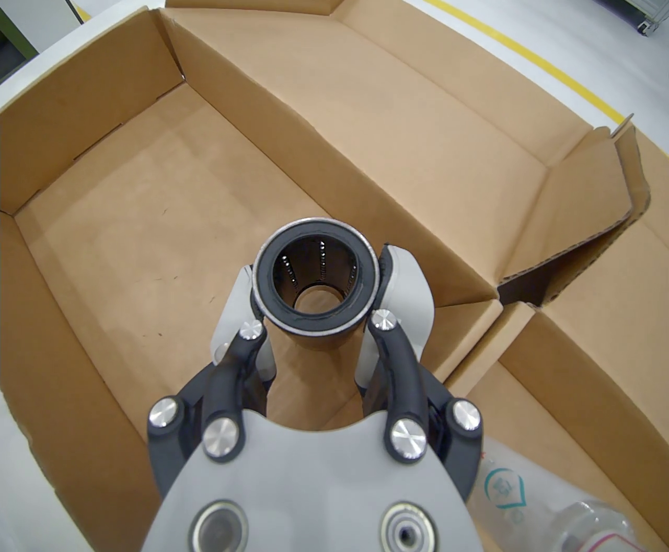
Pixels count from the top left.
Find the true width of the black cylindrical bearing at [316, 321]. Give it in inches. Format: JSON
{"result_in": 2}
